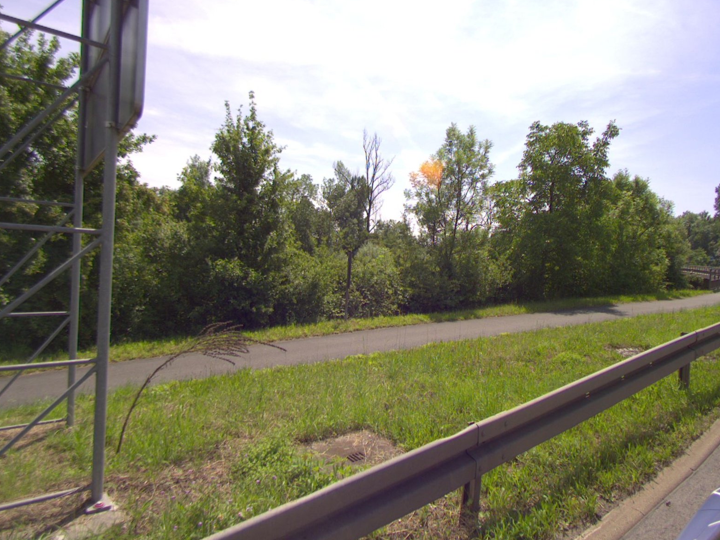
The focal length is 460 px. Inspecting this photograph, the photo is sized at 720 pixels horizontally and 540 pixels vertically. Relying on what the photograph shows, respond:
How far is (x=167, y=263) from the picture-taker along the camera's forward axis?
415 inches

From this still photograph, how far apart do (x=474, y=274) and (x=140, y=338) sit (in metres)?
10.6

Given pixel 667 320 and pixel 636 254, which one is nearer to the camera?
pixel 667 320

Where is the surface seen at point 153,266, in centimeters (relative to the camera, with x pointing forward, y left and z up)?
(1056, 476, 8)

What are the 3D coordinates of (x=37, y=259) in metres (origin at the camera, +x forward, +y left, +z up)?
(8.78, 6.19, 0.20)

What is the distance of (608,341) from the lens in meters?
8.24

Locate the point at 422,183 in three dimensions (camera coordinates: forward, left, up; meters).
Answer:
(17.29, -2.38, 3.14)

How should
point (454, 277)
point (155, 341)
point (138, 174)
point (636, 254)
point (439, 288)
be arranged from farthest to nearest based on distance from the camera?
point (636, 254)
point (454, 277)
point (439, 288)
point (138, 174)
point (155, 341)

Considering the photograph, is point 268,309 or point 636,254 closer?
point 268,309

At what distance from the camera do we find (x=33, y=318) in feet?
28.1

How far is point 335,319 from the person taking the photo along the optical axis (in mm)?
12741

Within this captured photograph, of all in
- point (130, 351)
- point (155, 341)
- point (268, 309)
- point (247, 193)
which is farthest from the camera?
point (268, 309)

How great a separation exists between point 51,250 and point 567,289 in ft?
58.4

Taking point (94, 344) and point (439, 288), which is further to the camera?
point (439, 288)

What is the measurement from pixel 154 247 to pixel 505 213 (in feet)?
48.4

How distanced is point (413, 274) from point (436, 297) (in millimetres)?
1310

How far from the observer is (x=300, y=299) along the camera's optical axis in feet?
41.0

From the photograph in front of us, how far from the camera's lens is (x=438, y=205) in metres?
16.1

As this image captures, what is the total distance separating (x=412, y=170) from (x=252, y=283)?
333 inches

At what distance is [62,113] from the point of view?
7.67ft

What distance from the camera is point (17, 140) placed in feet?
7.60

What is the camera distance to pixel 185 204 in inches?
522

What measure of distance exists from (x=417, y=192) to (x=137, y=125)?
15.7 meters
